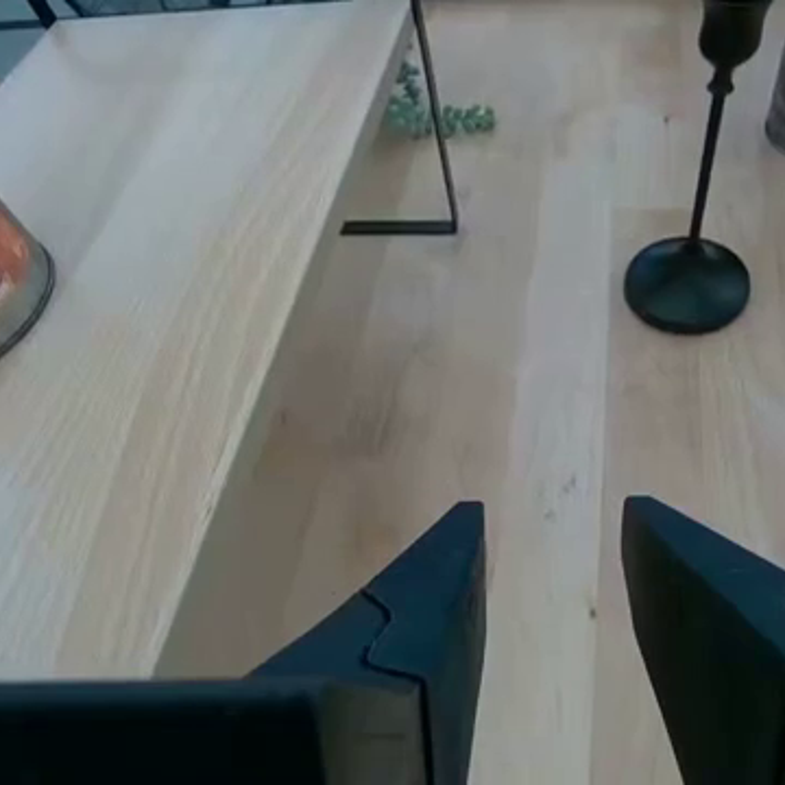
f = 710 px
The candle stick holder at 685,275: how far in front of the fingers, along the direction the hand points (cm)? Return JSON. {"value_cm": 29.6}
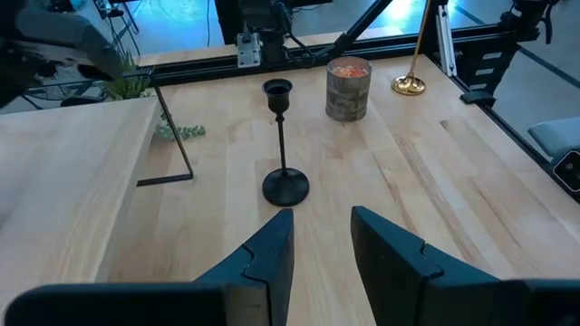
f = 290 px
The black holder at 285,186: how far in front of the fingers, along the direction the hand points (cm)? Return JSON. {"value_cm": 29.1}
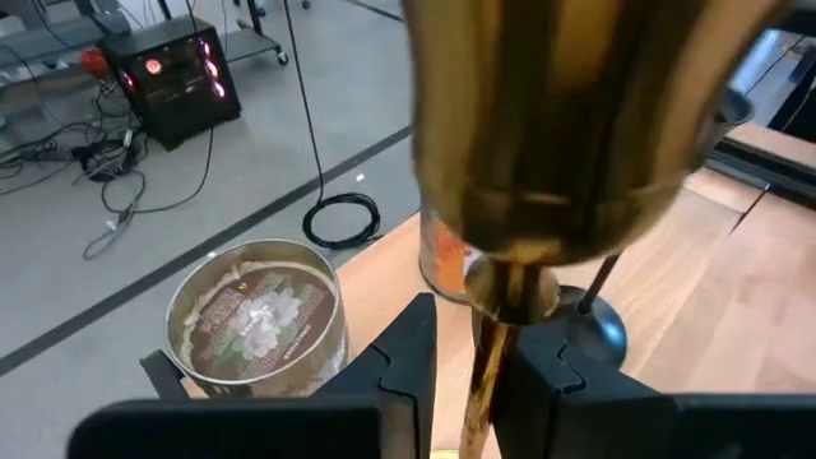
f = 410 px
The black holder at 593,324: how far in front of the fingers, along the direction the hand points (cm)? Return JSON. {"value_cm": 11.6}
